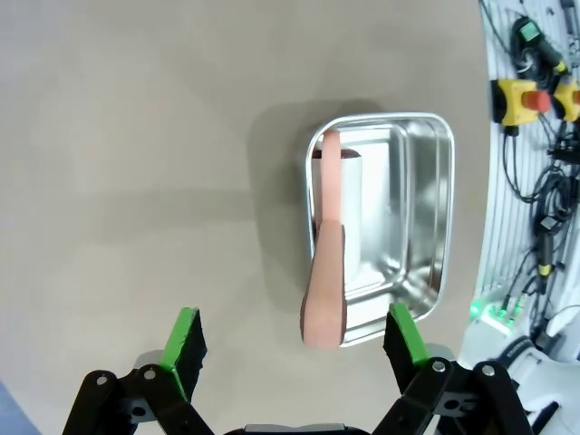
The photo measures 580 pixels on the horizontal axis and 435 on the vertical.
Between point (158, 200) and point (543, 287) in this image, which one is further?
point (543, 287)

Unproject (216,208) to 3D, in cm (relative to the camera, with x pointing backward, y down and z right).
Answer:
(-25.2, -1.1, -5.7)

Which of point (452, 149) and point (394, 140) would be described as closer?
point (452, 149)

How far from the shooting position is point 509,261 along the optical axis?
2.023 feet

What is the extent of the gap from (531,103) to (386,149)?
35.8cm

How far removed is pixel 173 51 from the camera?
0.207 m

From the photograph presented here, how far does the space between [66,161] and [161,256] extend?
0.107m

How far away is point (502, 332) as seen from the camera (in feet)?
1.806

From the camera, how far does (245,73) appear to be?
0.745 ft

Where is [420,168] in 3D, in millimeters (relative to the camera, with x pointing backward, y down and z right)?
(-271, -48, 116)

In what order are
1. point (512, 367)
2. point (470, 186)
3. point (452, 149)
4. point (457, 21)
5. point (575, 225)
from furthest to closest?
1. point (575, 225)
2. point (512, 367)
3. point (470, 186)
4. point (457, 21)
5. point (452, 149)

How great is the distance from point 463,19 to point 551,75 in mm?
457

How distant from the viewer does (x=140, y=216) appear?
23.6 centimetres

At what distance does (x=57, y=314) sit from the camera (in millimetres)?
235

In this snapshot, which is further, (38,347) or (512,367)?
(512,367)

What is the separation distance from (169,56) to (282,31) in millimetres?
87

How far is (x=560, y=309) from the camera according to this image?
719mm

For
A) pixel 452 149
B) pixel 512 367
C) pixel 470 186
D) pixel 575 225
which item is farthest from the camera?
pixel 575 225

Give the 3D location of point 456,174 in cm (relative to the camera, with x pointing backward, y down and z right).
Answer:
(-31.2, -5.0, 17.5)

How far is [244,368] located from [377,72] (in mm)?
304

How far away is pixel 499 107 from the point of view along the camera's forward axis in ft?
1.522

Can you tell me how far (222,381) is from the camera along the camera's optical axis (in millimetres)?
305

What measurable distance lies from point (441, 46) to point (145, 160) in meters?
0.286
